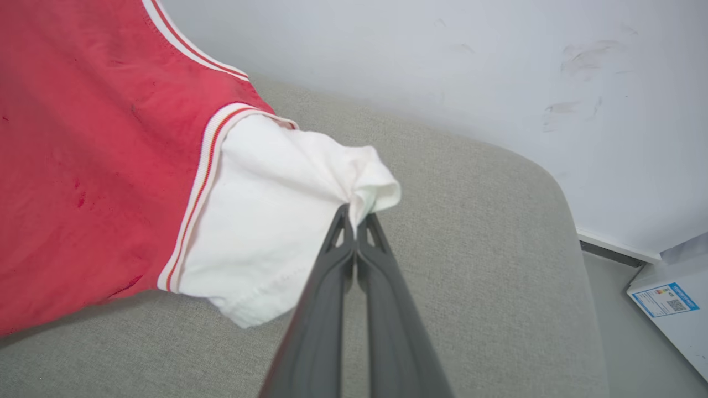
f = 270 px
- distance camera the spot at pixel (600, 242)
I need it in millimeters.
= 668
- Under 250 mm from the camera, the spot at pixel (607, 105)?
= No
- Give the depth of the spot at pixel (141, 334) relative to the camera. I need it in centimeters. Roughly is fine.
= 20
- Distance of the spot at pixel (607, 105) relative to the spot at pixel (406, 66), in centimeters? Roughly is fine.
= 35
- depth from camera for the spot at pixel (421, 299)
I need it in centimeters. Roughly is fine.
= 25
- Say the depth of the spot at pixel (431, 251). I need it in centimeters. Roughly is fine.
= 28
